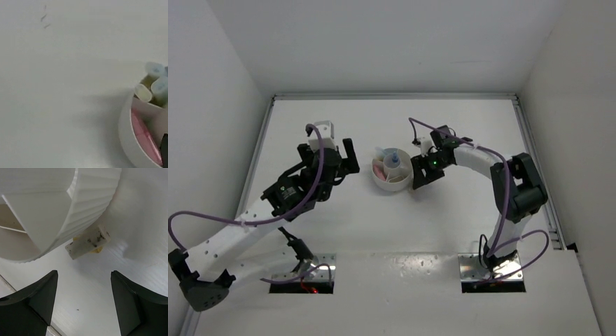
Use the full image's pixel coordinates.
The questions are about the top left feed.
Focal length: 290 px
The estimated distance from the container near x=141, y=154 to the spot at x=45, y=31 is 10.2 inches.
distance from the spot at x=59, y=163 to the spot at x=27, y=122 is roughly 3.0 inches
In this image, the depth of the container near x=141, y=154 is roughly 13.4 inches.
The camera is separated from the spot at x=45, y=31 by 19.1 inches.
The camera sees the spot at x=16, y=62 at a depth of 18.0 inches.
